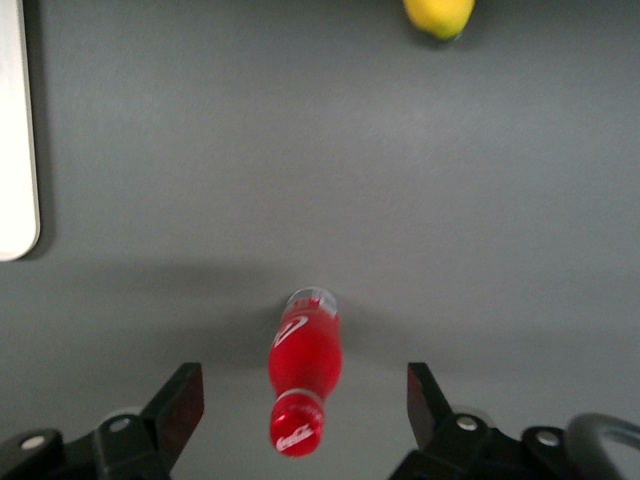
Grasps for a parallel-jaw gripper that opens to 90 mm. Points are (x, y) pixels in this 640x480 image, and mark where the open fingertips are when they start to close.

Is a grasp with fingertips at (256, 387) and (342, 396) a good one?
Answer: Yes

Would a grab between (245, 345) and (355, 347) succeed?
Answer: No

